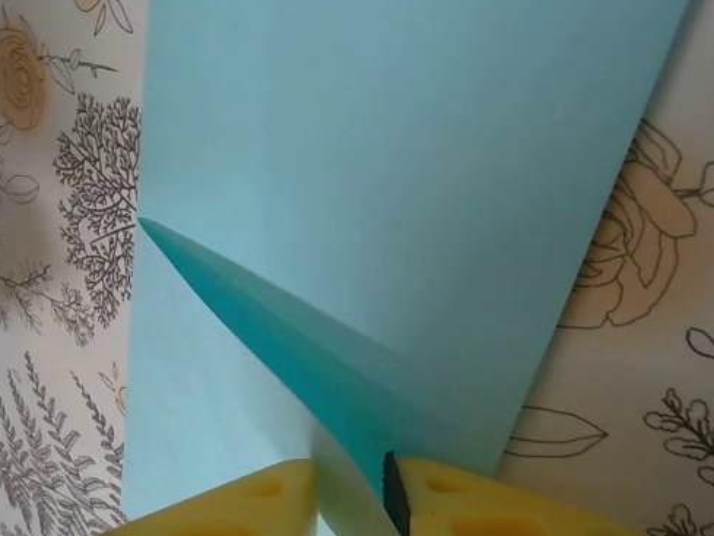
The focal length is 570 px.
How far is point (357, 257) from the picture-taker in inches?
3.79

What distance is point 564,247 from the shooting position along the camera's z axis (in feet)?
0.249

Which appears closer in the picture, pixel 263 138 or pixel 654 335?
pixel 654 335

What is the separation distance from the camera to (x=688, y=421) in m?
0.072

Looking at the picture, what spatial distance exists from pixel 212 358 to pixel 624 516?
0.278 ft

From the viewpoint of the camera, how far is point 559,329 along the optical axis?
79mm

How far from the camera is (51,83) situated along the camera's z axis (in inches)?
5.50

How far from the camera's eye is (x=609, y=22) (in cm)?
6.7

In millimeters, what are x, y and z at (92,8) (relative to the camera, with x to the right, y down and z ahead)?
(-58, -57, 124)

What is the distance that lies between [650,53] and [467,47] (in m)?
0.023

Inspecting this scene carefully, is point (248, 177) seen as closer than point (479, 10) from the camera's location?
No

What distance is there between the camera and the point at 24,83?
5.79 inches

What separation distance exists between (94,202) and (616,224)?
0.394 feet

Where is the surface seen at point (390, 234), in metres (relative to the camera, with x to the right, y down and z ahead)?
(0.005, -0.005, 0.091)

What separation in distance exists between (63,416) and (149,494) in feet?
0.147

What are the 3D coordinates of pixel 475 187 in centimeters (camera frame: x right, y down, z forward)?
(1.7, -1.1, 8.2)

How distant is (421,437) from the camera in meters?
0.096

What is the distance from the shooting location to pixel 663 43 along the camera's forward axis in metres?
0.065

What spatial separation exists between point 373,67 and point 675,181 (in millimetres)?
45

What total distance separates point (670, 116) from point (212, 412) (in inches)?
4.24
